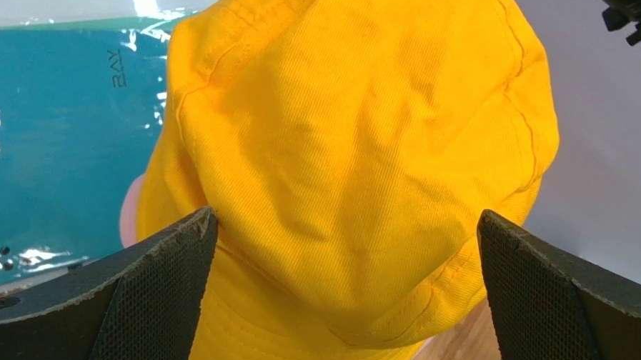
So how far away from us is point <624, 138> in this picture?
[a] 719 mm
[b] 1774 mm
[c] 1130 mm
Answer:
[a] 719 mm
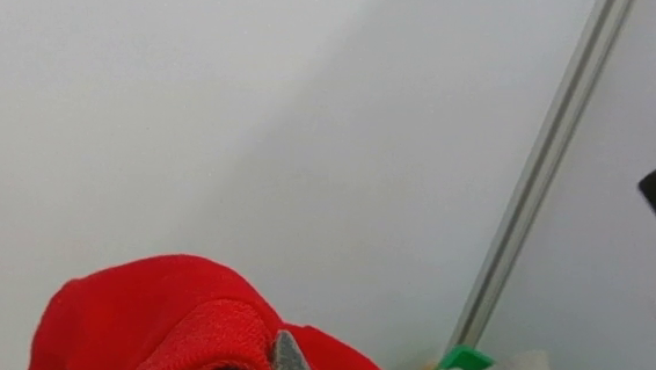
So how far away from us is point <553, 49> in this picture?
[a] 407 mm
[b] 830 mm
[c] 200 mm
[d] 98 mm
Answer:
[b] 830 mm
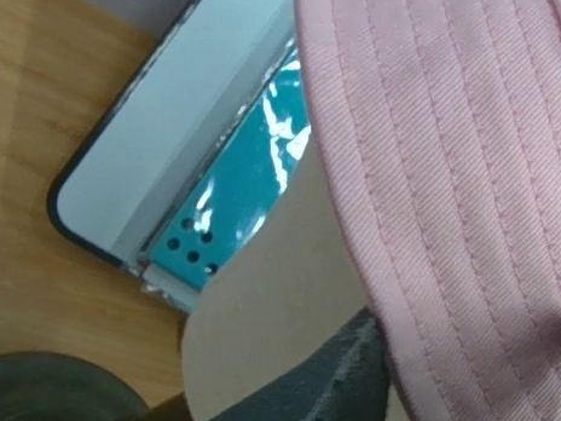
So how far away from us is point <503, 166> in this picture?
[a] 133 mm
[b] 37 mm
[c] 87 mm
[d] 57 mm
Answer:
[a] 133 mm
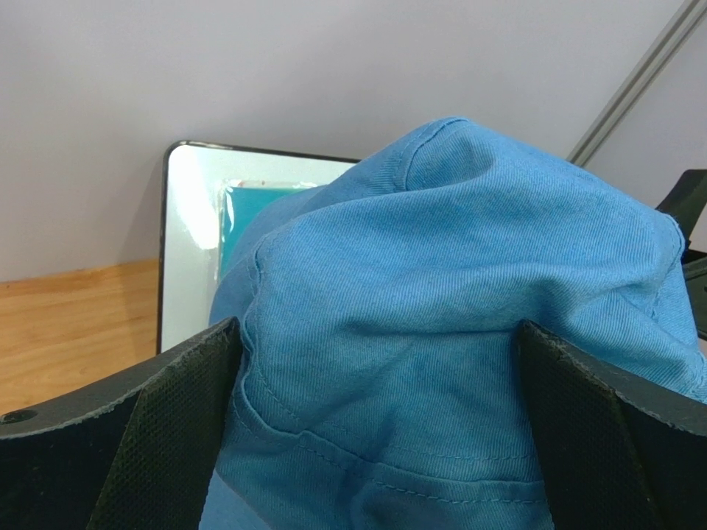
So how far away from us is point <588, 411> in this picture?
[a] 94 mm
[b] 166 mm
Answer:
[a] 94 mm
